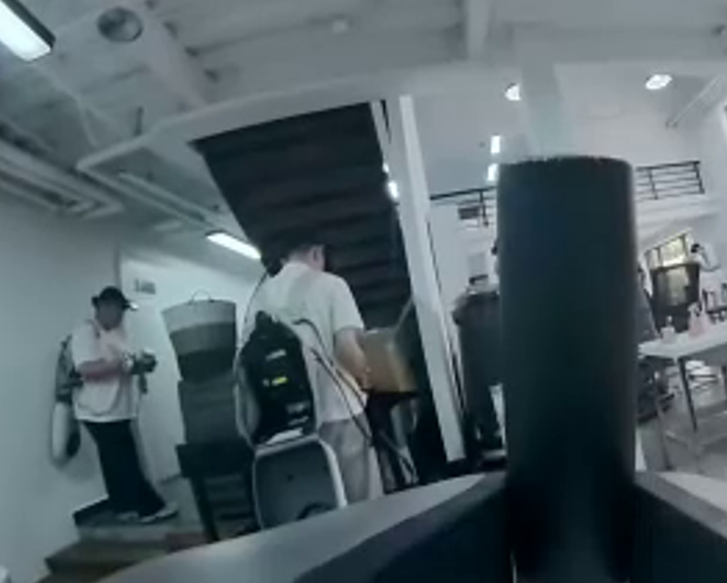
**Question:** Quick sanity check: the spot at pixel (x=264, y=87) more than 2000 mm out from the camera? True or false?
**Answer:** True

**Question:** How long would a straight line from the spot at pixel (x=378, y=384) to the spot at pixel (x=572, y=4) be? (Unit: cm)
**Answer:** 373.1 cm

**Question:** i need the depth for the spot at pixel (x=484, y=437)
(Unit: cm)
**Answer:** 346.9 cm

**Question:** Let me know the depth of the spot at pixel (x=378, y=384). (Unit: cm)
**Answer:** 334.8 cm

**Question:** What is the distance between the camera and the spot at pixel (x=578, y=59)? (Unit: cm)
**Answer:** 330.0 cm

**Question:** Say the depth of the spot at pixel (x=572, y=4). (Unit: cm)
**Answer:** 300.4 cm

